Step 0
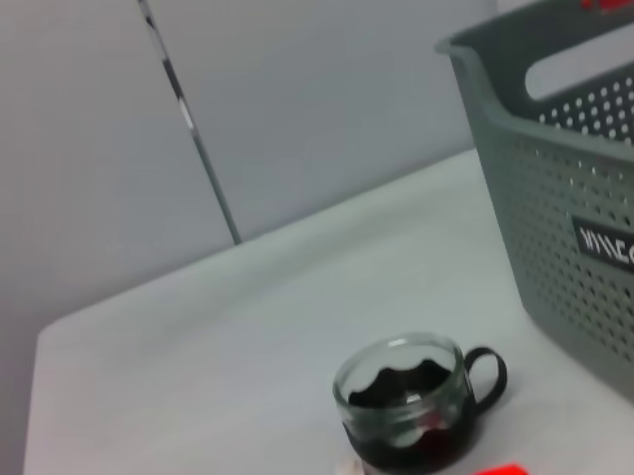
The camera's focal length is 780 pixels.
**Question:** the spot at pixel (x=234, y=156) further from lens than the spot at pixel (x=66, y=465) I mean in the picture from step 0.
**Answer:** yes

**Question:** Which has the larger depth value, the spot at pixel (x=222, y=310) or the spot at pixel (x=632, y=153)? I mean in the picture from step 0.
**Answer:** the spot at pixel (x=222, y=310)

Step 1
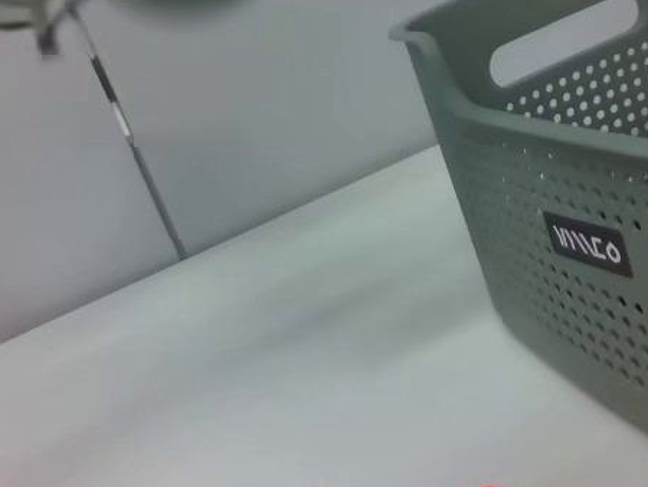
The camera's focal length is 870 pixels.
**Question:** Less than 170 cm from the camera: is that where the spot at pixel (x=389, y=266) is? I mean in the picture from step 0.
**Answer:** yes

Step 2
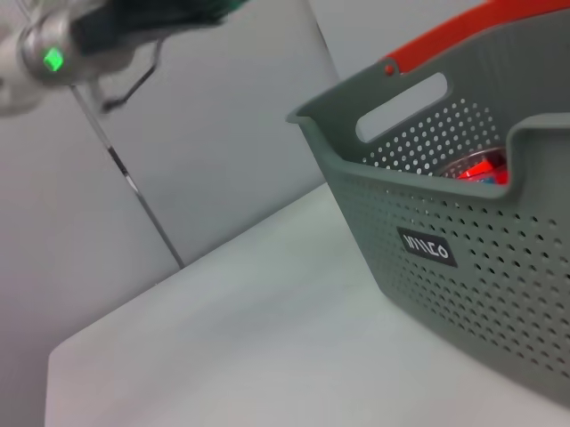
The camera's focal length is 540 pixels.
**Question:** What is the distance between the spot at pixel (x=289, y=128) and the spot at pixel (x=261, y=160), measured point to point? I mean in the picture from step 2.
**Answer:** 7.2 cm

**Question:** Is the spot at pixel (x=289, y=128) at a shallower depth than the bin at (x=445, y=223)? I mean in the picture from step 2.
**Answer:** no

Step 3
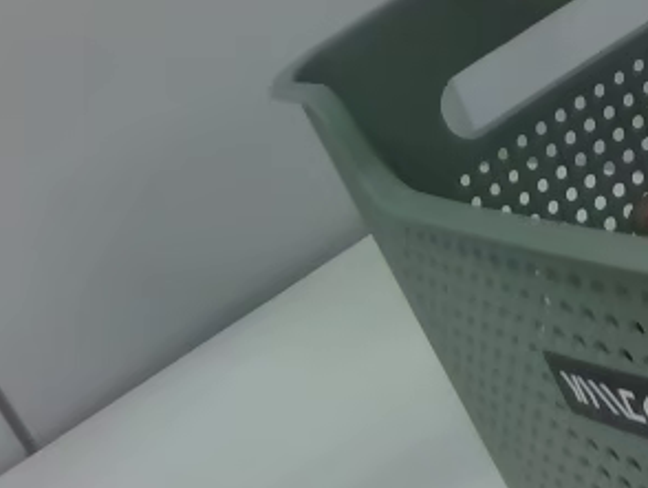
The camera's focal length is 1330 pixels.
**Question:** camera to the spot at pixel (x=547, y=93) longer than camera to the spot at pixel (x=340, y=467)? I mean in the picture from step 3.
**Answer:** no

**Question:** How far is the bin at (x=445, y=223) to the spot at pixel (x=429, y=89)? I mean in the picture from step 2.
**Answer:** 57.8 cm

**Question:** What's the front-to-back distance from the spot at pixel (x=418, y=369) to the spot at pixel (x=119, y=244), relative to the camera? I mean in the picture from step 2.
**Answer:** 43.1 cm

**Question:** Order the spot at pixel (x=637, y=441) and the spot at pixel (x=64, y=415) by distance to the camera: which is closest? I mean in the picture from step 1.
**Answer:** the spot at pixel (x=637, y=441)

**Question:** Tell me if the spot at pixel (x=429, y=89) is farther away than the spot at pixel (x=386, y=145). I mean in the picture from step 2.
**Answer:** yes

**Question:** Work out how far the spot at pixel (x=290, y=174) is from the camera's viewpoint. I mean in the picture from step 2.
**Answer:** 91.3 cm

